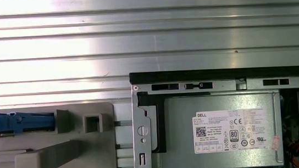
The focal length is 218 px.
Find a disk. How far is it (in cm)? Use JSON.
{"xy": [20, 122], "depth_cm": 24.9}
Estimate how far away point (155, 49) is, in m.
0.39
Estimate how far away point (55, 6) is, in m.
0.38
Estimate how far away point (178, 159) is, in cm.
22.1
